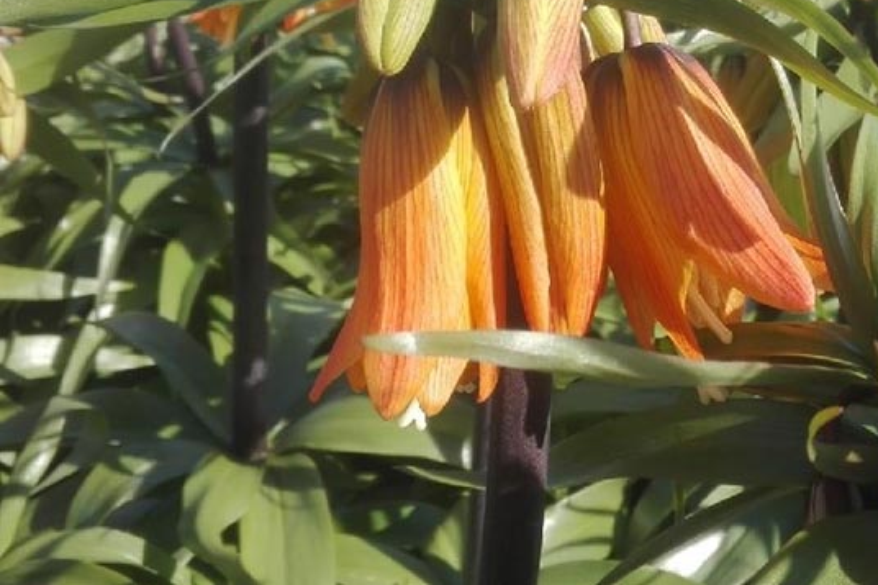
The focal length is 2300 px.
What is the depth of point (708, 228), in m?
0.422
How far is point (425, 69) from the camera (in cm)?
42.5
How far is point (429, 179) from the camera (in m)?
0.422
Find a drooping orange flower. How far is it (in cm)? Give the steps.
Pixel: (423, 241)
Edges: (407, 412), (436, 64)
Apparent span = sqrt((436 - 407)**2 + (412 - 64)**2) = 349 px
Real span ~ 6.4 cm
Distance = focal length * real span / apparent span = 2300 * 6.4 / 349 = 42.2 cm
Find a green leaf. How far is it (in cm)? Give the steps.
Pixel: (605, 361)
Edges: (364, 341), (860, 380)
Apparent span = sqrt((860 - 364)**2 + (380 - 341)**2) = 498 px
Real span ~ 8.2 cm
Distance = focal length * real span / apparent span = 2300 * 8.2 / 498 = 37.9 cm
